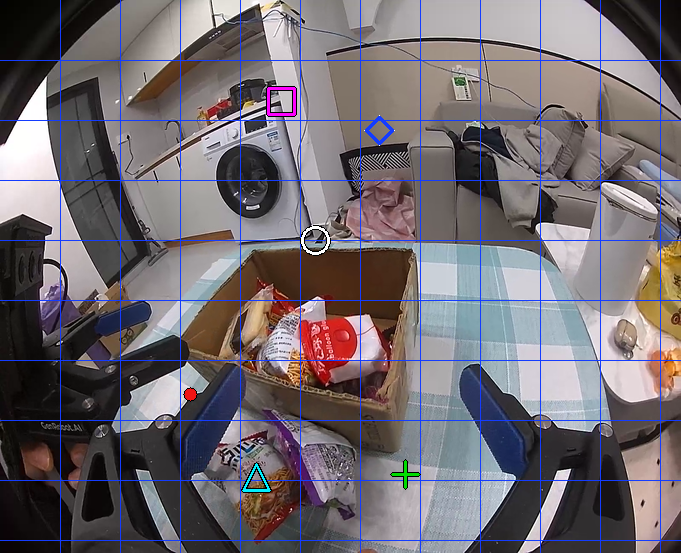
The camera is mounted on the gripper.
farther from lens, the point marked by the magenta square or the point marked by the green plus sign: the point marked by the magenta square
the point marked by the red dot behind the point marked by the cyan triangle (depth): 12.9 cm
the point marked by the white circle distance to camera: 156.5 cm
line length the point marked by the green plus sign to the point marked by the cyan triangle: 11.9 cm
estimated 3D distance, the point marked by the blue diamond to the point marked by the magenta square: 74.6 cm
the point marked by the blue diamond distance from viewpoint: 155.8 cm
